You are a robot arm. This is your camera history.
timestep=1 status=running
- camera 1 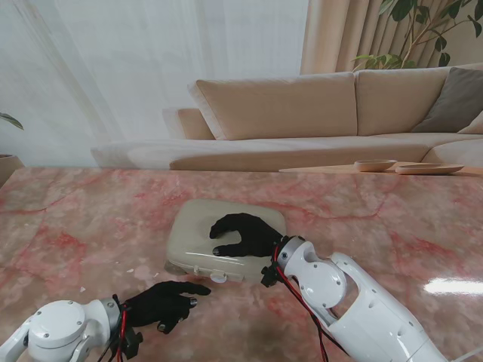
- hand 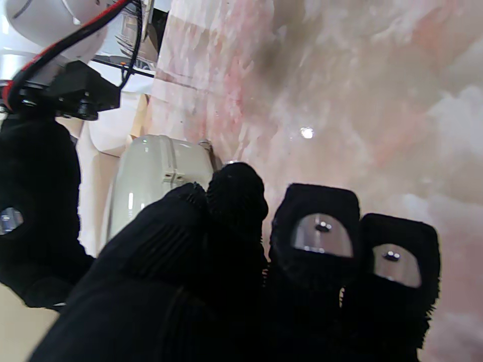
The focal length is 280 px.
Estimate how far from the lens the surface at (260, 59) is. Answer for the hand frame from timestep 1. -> Close to 0.267 m.
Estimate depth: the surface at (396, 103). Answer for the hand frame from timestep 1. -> Roughly 0.145 m.
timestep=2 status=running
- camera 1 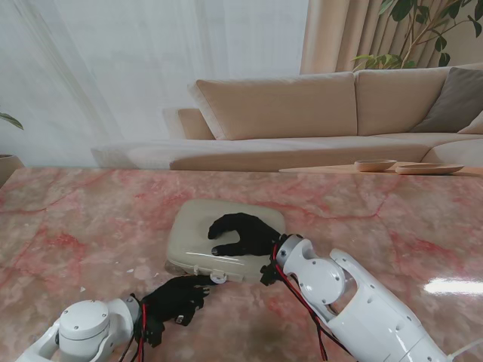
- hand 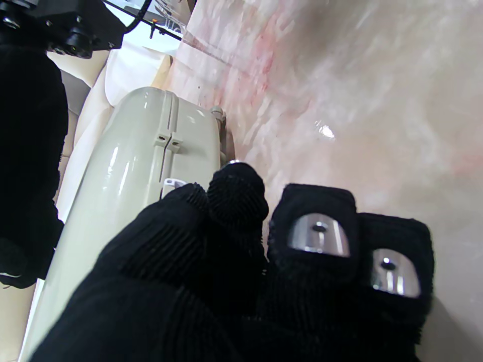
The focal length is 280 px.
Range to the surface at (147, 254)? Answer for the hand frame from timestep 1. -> It's 0.061 m away.
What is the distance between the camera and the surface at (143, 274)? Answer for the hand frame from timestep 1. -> Depth: 0.058 m.
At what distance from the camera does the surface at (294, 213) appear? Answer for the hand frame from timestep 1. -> The depth is 0.070 m.
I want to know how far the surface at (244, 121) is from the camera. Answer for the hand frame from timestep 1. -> 0.278 m.
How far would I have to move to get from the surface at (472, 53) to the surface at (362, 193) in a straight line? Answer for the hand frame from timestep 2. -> Looks like 0.066 m.
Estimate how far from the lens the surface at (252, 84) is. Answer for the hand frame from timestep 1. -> It's about 0.274 m away.
